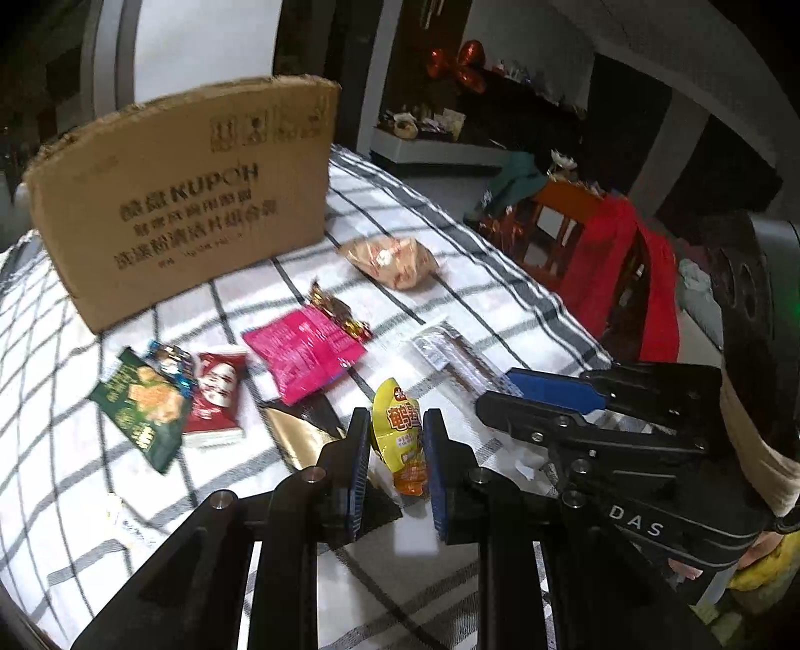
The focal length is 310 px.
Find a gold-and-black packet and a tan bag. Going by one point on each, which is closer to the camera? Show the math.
Gold-and-black packet: at (300, 430), depth: about 15.2 cm
Tan bag: at (390, 263), depth: about 22.5 cm
Comparison: 15.2 < 22.5
Answer: gold-and-black packet
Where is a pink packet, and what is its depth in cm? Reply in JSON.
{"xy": [305, 353], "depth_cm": 16.4}
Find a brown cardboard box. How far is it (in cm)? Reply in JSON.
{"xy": [185, 195], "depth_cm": 15.3}
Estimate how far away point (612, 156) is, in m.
2.740
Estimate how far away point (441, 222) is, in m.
0.342
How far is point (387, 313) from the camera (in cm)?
23.2
